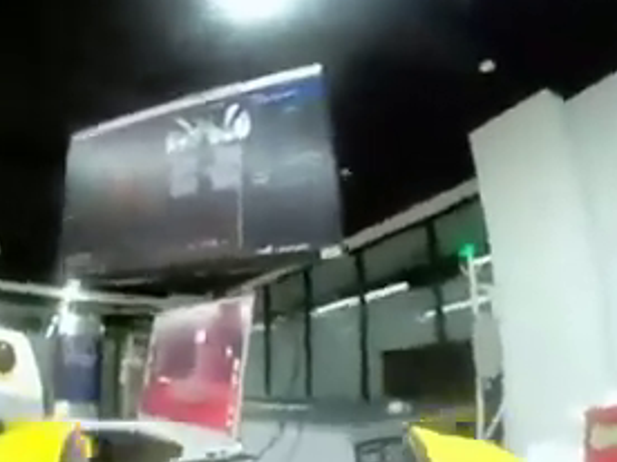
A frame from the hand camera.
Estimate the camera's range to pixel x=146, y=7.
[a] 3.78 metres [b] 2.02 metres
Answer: b
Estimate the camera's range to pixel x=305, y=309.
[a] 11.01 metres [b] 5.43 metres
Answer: b
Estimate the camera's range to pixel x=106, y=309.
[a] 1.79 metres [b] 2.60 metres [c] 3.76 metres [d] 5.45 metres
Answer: d
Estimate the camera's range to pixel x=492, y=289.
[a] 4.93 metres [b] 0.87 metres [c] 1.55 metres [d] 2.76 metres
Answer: d
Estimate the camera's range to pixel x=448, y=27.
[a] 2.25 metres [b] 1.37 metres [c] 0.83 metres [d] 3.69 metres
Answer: a
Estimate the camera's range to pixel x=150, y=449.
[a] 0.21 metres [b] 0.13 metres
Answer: a
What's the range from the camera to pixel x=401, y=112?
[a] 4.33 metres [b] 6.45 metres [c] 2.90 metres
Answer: c
